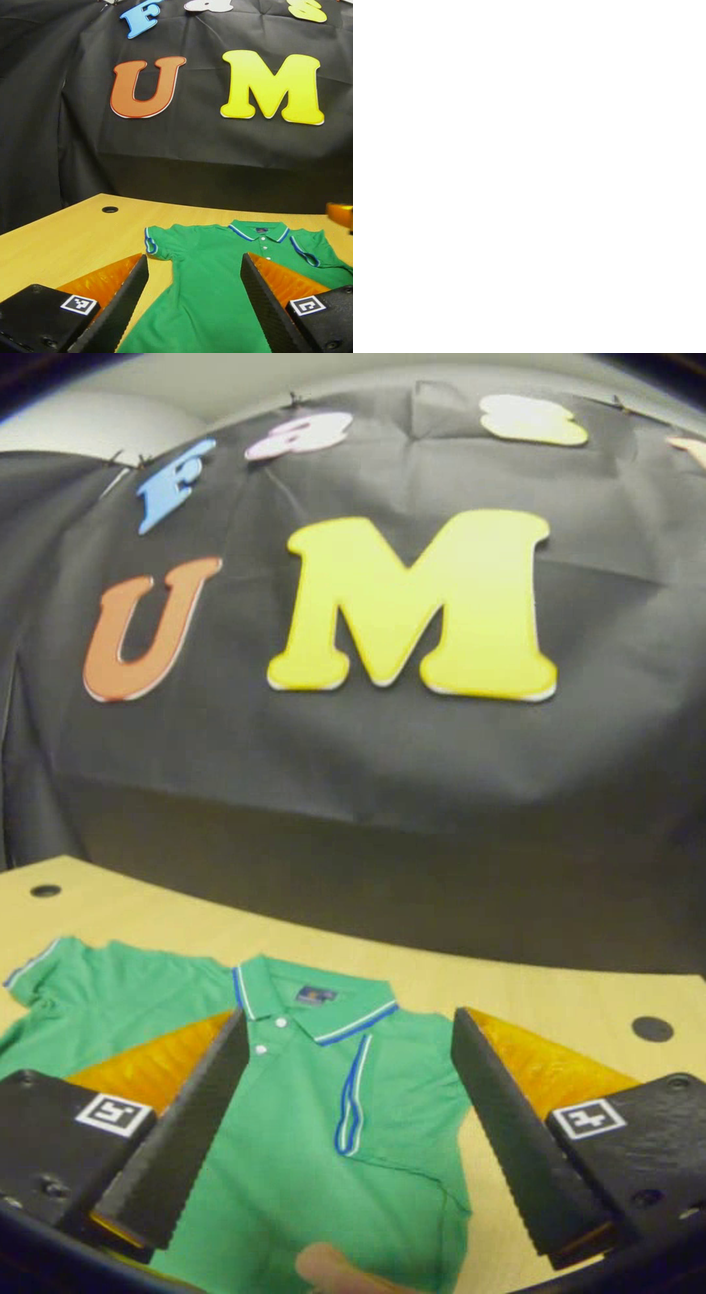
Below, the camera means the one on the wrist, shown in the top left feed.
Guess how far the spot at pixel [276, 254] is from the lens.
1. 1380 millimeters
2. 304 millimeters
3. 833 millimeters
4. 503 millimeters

2

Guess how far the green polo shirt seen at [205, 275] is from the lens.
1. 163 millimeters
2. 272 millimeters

2

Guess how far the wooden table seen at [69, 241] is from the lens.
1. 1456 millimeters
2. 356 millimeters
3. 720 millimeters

2

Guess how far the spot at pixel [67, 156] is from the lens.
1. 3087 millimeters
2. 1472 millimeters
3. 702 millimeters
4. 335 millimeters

3

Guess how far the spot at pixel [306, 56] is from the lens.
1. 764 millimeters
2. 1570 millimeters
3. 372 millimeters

3

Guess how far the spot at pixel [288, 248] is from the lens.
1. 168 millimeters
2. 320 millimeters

2

